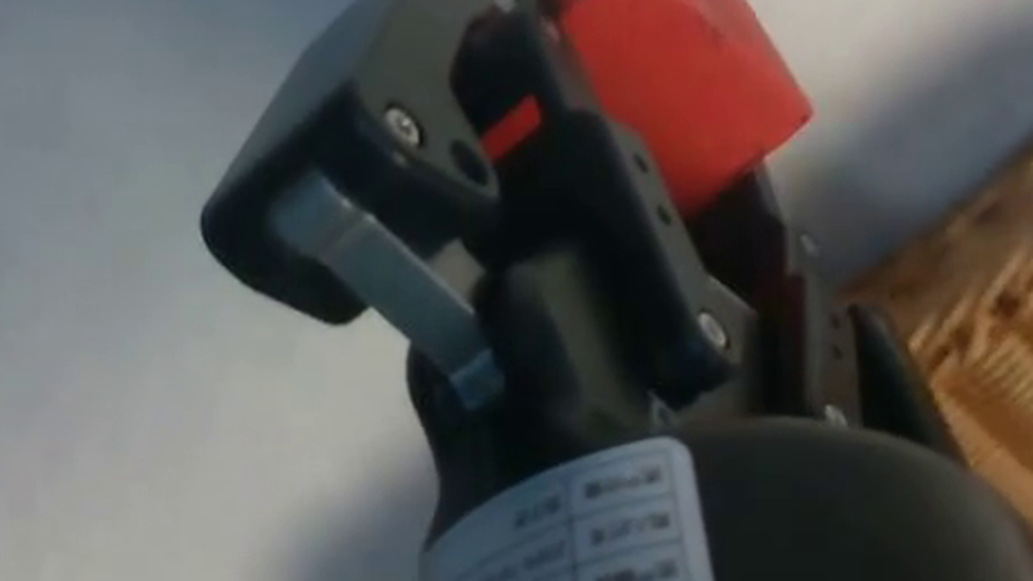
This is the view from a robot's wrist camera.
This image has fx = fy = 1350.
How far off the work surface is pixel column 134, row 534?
0.0 cm
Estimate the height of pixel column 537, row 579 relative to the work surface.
19.6 cm
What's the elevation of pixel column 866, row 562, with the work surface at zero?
20.1 cm
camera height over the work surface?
26.5 cm
